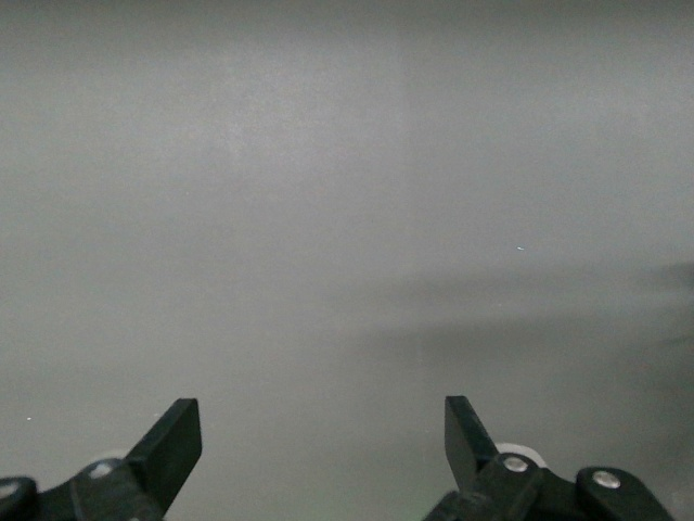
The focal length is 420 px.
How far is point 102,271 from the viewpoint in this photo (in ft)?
1.835

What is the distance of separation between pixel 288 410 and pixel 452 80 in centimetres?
48.3

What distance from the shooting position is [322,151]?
20.60 inches

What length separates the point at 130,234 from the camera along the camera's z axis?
54.9 cm

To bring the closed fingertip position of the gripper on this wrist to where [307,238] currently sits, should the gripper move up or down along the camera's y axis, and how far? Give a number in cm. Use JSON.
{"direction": "up", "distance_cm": 9.7}

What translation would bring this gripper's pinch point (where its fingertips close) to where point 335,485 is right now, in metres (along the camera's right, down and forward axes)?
(-0.011, 0.259, 0.445)

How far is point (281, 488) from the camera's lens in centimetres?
61.3

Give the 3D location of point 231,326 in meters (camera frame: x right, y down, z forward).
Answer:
(-0.161, 0.082, 0.568)

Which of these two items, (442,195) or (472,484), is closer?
(472,484)

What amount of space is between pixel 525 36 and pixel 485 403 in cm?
46.9

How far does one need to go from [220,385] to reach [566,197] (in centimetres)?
52.3

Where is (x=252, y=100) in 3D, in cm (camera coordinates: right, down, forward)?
(-12.1, -20.2, 51.4)

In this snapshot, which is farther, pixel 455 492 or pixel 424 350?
pixel 424 350

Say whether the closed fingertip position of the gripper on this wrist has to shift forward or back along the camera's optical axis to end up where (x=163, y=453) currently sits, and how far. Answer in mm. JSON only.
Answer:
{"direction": "back", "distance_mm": 43}

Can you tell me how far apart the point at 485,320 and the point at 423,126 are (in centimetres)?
26.3

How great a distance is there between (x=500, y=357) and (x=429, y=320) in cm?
11.0

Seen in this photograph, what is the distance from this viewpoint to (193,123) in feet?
1.710

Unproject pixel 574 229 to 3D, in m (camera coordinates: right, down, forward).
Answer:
(0.285, -0.045, 0.532)

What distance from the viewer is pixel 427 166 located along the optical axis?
52.3 centimetres

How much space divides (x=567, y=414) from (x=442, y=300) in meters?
0.242

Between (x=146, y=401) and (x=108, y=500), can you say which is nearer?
(x=108, y=500)

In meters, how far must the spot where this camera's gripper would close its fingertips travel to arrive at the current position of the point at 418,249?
0.399

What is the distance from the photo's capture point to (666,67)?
494 mm

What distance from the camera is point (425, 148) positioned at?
51.9 cm

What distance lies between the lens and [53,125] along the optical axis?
1.725 feet
